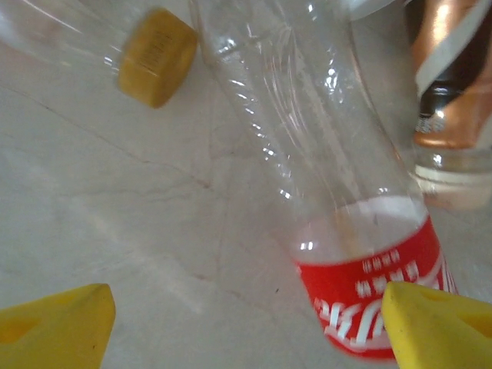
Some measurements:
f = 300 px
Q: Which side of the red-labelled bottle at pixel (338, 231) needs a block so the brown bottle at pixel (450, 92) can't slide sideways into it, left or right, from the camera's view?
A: right
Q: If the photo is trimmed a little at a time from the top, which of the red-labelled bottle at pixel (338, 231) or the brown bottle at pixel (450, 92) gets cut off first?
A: the brown bottle
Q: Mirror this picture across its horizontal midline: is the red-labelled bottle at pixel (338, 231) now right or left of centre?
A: right
